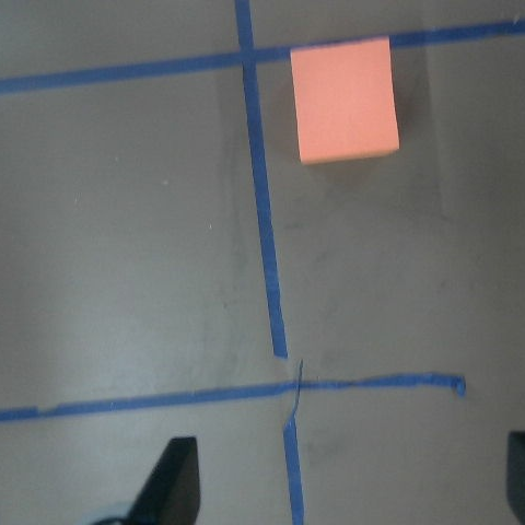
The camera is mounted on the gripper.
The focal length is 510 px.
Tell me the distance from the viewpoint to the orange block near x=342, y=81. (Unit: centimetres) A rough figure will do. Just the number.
30
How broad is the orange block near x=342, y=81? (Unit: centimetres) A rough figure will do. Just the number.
6
